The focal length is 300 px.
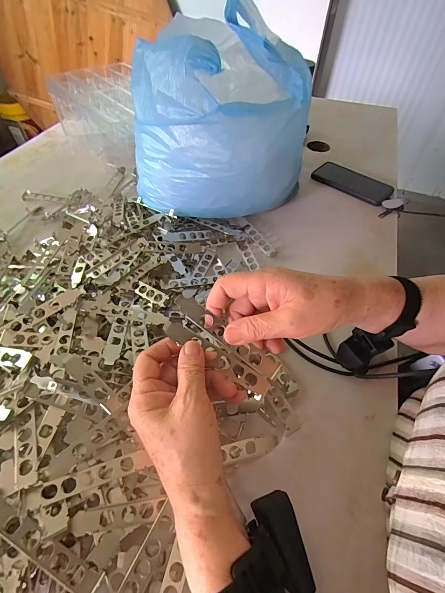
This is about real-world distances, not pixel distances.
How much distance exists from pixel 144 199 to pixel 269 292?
36.9 cm

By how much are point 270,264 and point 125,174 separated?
40.3 centimetres

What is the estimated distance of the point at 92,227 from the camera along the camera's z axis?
49.0cm

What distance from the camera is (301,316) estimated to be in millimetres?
257

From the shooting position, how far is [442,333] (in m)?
0.327

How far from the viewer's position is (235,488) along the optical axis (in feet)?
1.009

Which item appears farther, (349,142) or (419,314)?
(349,142)

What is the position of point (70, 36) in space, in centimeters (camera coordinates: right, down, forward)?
(-80.3, -137.6, 158.0)

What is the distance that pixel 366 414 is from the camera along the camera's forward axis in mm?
356

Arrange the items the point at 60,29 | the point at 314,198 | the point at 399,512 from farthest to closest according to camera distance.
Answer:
the point at 60,29
the point at 314,198
the point at 399,512

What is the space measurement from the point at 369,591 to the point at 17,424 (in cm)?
35.8

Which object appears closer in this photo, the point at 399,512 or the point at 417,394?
the point at 399,512

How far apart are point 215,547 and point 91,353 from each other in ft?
0.760

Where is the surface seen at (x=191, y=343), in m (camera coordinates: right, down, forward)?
(-0.030, 0.045, 0.288)

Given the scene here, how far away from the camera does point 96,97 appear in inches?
26.70

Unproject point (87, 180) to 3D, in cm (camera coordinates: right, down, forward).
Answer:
(-31.1, -26.9, 69.0)

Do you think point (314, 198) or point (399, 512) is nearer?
point (399, 512)

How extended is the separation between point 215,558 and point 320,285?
0.220 metres

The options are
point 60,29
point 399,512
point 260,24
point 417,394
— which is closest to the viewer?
point 399,512

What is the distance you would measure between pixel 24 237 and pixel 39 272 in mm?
130

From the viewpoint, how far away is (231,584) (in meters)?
0.201

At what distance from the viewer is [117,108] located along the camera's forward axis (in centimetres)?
64.5

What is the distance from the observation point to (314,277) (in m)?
0.272
